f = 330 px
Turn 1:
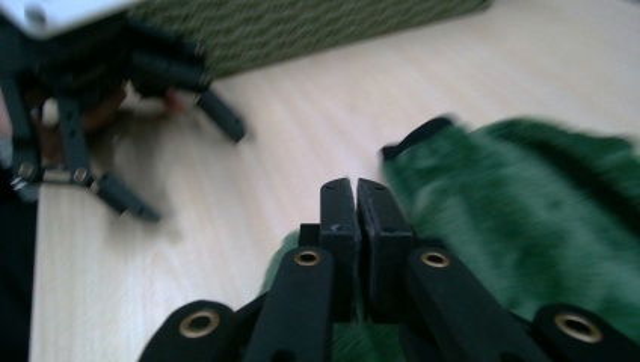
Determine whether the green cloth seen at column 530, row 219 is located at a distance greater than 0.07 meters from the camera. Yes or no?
Yes

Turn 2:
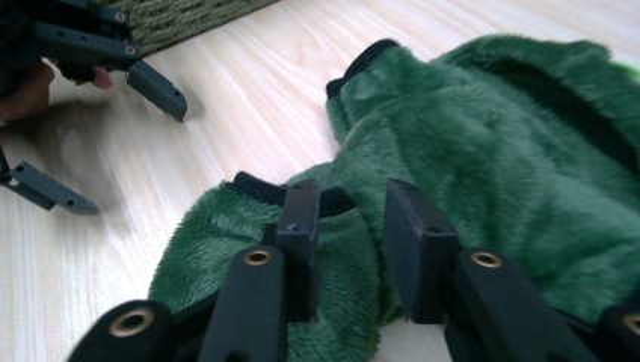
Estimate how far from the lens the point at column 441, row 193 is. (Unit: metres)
0.136 meters

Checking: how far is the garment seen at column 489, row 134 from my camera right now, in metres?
0.137 meters

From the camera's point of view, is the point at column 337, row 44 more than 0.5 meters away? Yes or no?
No

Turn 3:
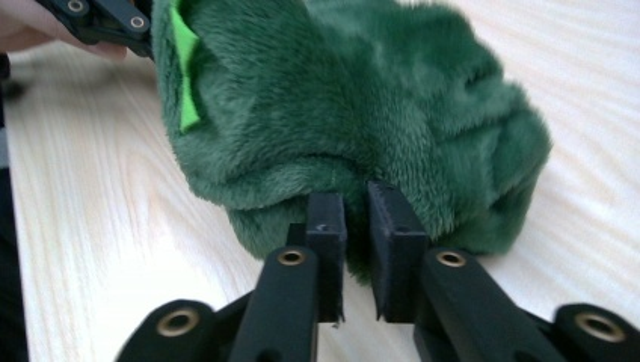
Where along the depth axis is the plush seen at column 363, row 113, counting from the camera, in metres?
0.095 meters

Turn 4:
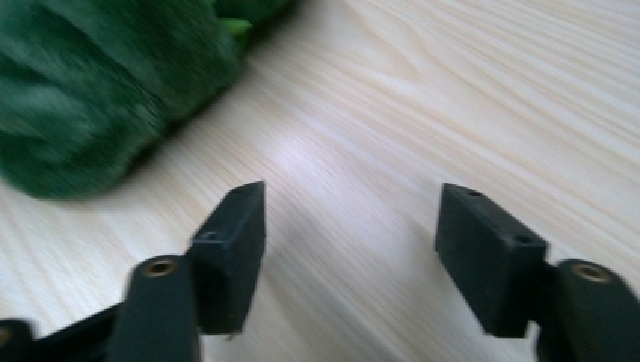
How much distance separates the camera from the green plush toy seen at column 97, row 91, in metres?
0.101 meters

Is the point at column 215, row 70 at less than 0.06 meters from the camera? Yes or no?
No

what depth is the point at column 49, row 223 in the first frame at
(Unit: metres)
0.217 meters

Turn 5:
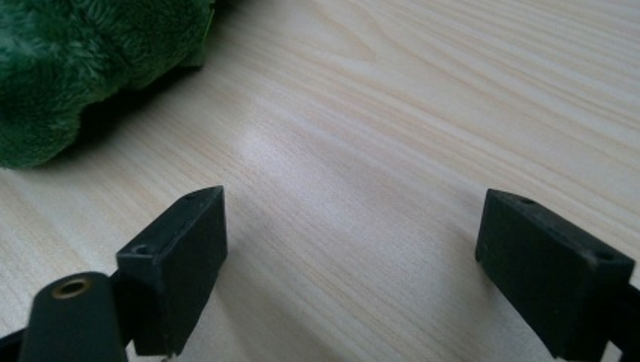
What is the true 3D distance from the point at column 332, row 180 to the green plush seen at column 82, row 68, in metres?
0.087 meters

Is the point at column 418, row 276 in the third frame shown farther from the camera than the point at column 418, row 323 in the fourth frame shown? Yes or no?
No

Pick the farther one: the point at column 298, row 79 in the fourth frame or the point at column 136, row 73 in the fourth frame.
The point at column 298, row 79 in the fourth frame

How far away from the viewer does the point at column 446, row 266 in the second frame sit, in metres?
0.071 meters

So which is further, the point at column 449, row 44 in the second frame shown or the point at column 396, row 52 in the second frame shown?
The point at column 449, row 44 in the second frame shown

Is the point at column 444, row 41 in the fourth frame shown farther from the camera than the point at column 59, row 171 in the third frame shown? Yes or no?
No

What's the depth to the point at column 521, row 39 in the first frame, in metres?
0.321 meters

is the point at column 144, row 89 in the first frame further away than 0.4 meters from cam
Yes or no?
No

